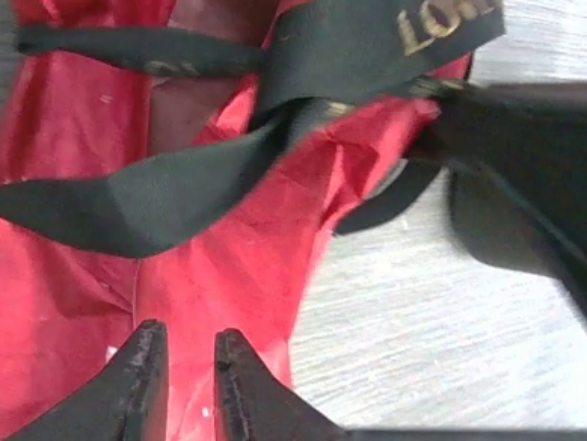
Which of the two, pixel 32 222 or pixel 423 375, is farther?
pixel 423 375

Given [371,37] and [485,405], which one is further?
[485,405]

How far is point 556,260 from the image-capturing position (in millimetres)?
154

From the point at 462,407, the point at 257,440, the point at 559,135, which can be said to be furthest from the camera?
the point at 462,407

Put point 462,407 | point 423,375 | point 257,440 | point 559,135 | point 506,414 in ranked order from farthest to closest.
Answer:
point 506,414 → point 462,407 → point 423,375 → point 559,135 → point 257,440

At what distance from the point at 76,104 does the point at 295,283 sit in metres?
0.091

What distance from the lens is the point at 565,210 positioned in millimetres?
152

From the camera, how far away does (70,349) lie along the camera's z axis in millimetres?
210

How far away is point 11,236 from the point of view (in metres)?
0.200

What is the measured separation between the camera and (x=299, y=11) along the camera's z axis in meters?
0.142

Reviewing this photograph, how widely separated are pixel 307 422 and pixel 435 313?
32.5 centimetres

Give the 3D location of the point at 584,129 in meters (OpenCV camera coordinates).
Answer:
(0.058, -0.018, 0.142)

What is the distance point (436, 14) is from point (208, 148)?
0.203ft

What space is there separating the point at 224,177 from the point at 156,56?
0.045 metres

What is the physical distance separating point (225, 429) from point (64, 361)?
0.140 m

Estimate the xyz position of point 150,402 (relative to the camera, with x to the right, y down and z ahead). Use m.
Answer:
(-0.022, 0.028, 0.098)

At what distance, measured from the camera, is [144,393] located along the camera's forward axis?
9.5cm

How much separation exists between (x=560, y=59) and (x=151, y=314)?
35.5 cm

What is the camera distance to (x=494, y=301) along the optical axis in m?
0.444

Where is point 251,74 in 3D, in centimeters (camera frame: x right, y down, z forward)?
(-1.1, -3.4, 15.6)

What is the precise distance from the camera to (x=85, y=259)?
20.4 cm

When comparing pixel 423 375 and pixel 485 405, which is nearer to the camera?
pixel 423 375

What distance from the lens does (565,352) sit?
534 mm
